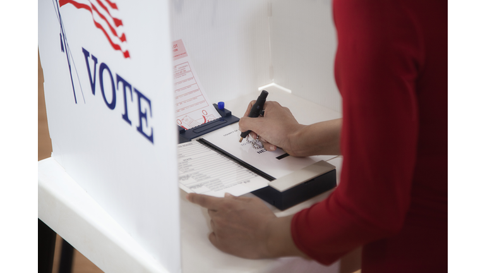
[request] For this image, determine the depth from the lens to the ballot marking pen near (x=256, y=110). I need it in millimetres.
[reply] 1261 mm.
